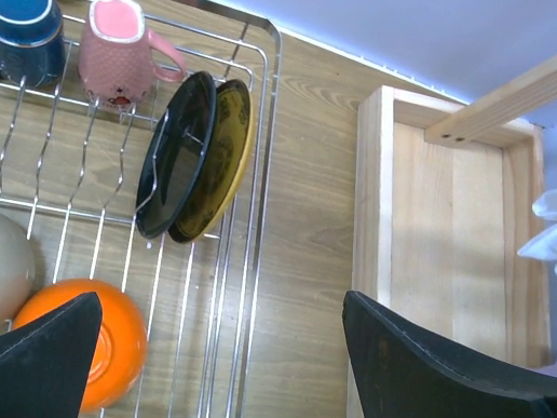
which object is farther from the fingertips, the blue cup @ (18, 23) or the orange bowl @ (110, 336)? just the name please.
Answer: blue cup
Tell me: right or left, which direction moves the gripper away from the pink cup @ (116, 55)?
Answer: right
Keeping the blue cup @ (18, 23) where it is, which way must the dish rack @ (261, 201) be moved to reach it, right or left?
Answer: left
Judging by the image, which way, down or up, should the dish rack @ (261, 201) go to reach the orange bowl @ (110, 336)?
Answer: down
